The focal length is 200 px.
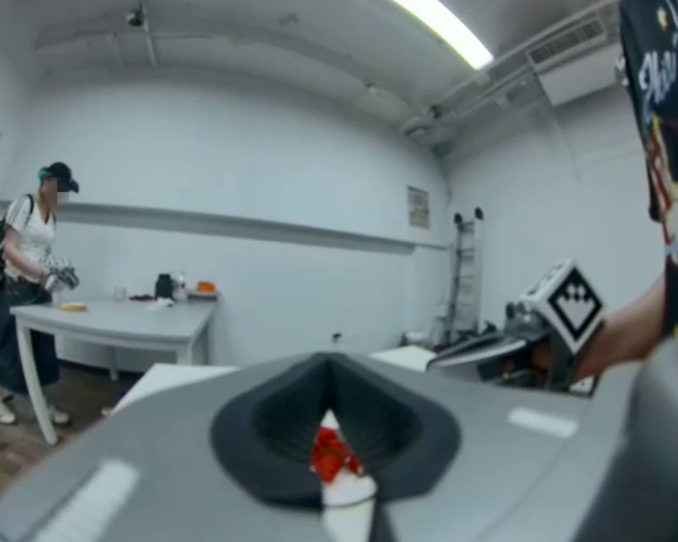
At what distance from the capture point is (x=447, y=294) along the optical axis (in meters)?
2.867

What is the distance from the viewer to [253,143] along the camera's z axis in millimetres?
1600

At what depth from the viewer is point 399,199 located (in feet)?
7.910

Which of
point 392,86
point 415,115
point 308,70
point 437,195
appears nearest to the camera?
point 308,70

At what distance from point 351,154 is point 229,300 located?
1.970m

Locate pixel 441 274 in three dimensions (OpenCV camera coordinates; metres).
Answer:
(1.499, 0.067, 2.851)

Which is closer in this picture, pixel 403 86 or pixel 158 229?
pixel 158 229

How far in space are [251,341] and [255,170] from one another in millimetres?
1546

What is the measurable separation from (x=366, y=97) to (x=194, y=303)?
2.780 meters

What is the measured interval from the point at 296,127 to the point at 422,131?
1.747m

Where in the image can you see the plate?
[351,493]

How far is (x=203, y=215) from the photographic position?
1.484m

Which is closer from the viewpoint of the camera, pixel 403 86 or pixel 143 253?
pixel 143 253

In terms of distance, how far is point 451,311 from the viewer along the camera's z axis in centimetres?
271.9

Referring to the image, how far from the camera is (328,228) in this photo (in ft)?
6.476

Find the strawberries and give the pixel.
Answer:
(332,452)

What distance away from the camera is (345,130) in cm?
204.2

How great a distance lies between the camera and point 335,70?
151.4cm

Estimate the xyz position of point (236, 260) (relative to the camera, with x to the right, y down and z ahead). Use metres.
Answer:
(-0.893, -0.078, 1.662)
